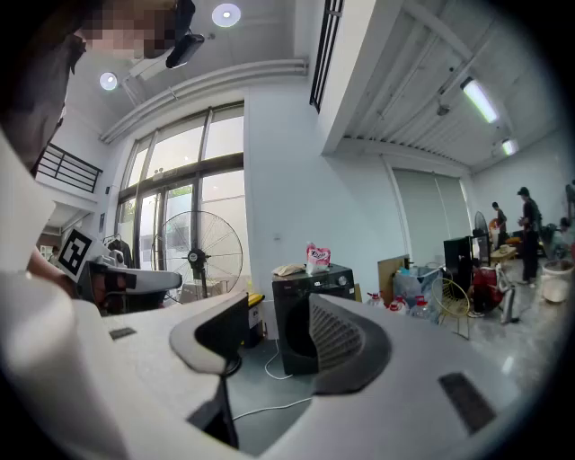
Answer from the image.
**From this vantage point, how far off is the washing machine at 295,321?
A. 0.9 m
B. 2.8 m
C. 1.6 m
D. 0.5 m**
A. 0.9 m

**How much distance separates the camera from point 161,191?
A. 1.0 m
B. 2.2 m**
B. 2.2 m

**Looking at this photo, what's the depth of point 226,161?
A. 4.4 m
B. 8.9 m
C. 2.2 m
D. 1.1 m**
C. 2.2 m

